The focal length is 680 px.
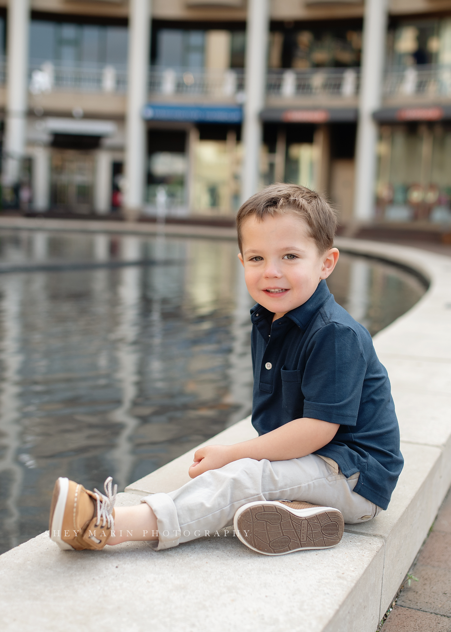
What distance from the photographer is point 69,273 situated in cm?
1132

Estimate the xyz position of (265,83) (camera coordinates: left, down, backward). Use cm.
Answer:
(-176, -1022, -2998)

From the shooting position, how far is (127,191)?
30.1 m

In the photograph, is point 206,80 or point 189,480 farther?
point 206,80

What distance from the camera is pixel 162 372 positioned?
16.9 ft

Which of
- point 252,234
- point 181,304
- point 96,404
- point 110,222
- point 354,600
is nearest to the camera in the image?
point 354,600

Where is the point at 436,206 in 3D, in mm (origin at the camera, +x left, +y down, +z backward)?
(-8448, -4372, -27375)

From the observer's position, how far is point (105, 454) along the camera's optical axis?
3.46 meters

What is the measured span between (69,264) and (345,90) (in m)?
20.3

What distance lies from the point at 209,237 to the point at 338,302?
14.6m

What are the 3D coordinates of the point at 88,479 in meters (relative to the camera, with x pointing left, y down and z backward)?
(0.63, 0.75, -3.15)

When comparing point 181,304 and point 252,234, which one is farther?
point 181,304

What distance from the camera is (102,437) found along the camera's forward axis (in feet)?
12.2

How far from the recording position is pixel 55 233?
70.3 ft

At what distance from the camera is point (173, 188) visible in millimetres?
31641

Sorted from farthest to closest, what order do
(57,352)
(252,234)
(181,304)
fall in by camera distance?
(181,304) → (57,352) → (252,234)

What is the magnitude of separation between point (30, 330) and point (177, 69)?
90.3 ft

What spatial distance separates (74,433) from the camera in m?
3.76

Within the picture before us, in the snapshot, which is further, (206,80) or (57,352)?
(206,80)

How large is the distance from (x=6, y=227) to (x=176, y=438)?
68.4 ft

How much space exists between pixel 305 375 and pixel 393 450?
0.40 m

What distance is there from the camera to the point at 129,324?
700cm

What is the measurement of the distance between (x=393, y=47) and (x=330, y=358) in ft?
98.7
